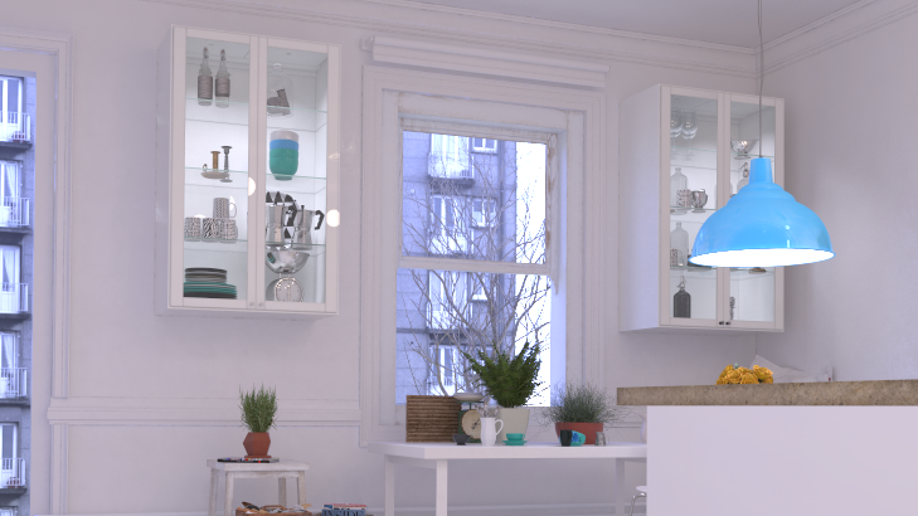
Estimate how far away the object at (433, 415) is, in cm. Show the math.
Opposite edges: (405, 418), (459, 418)
Real span ≈ 27.0 cm
Span in pixels = 459 - 405 = 54 px
Focal length ≈ 1120 px
Distance = focal length × real span / span in pixels = 1120 × 27.0 / 54 = 560.0 cm
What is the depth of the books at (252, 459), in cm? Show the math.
Opposite edges: (216, 459), (279, 459)
Real span ≈ 28.9 cm
Span in pixels = 279 - 216 = 63 px
Distance = focal length × real span / span in pixels = 1120 × 28.9 / 63 = 513.8 cm
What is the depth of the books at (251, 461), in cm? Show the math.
Opposite edges: (216, 461), (280, 461)
Real span ≈ 29.6 cm
Span in pixels = 280 - 216 = 64 px
Distance = focal length × real span / span in pixels = 1120 × 29.6 / 64 = 518.0 cm
